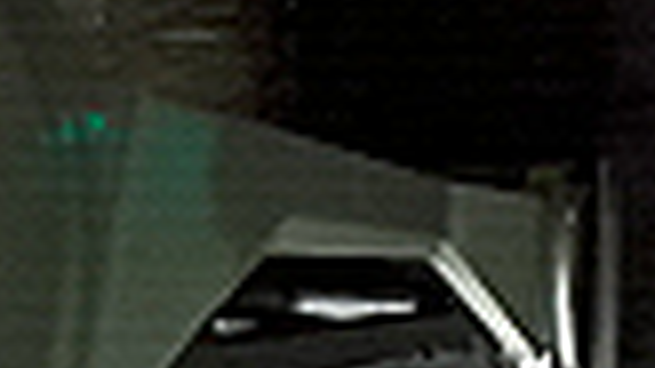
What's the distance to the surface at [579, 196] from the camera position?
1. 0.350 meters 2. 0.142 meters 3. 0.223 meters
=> 1
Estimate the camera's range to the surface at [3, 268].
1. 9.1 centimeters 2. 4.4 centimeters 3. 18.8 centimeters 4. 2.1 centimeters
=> 1
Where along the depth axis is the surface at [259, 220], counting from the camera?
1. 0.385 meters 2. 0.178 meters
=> 2
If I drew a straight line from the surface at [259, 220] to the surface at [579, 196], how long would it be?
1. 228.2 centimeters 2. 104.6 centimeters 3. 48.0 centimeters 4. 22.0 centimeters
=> 4
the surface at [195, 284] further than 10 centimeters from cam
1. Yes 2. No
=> 1
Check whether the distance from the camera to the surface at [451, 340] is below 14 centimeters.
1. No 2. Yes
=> 1
